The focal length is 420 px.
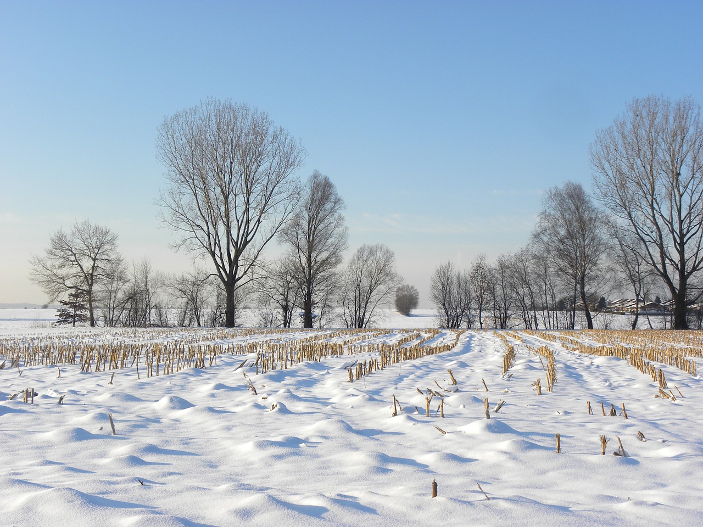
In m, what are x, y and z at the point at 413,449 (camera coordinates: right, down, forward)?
(0.44, 1.32, 3.00)

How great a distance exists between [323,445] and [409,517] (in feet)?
4.33

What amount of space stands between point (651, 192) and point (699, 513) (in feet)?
93.5

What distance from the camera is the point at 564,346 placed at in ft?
41.5

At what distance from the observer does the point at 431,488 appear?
2232 mm

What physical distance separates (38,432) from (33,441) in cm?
27

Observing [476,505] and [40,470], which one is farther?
[40,470]

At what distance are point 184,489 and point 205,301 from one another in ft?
156

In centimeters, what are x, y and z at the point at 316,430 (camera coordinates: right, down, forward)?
(-29, 135, 341)

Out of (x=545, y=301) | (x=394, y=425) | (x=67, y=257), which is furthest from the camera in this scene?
(x=545, y=301)

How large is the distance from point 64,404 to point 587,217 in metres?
33.1

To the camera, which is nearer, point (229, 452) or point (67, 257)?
point (229, 452)

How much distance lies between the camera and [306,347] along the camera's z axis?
33.8 feet

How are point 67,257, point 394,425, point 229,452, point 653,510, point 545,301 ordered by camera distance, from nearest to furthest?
1. point 653,510
2. point 229,452
3. point 394,425
4. point 67,257
5. point 545,301

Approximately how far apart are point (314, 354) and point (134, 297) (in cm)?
3728

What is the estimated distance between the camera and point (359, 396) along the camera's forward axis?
15.5ft

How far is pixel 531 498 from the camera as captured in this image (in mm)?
2080

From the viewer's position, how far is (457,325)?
45.2m

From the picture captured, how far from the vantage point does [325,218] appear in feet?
106

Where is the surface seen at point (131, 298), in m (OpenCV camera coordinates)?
(-20.71, 3.34, 39.78)

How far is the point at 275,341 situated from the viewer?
13.0 m

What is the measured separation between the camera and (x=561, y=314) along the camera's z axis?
4362 cm

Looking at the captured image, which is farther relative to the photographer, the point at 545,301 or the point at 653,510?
the point at 545,301
